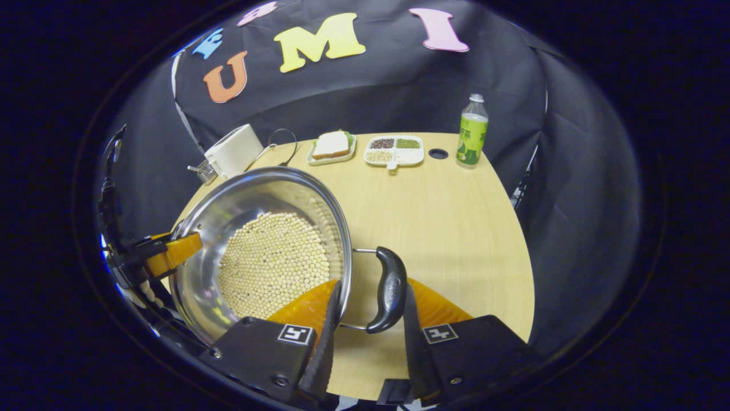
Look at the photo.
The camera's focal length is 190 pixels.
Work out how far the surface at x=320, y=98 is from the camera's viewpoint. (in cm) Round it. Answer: Close to 60 centimeters.
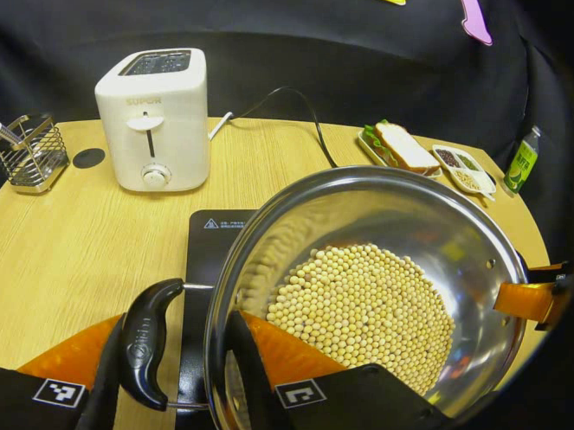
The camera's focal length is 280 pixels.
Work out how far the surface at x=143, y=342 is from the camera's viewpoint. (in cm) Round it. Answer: Close to 10 centimeters.
